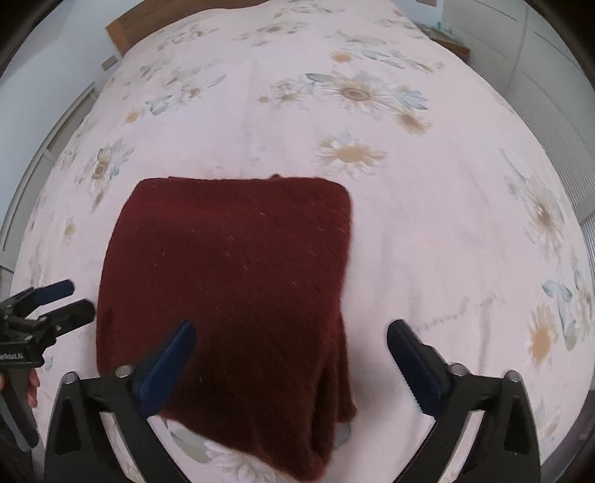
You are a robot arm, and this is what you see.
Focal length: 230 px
Seen from the camera, the whole bed at (445,204) lies at a depth of 21.5 centimeters.
The z-distance from the camera to the spot at pixel (389,205) is 22.5 centimeters.
Seen from the camera, the spot at pixel (345,64) lies at a depth of 35.4 centimeters.
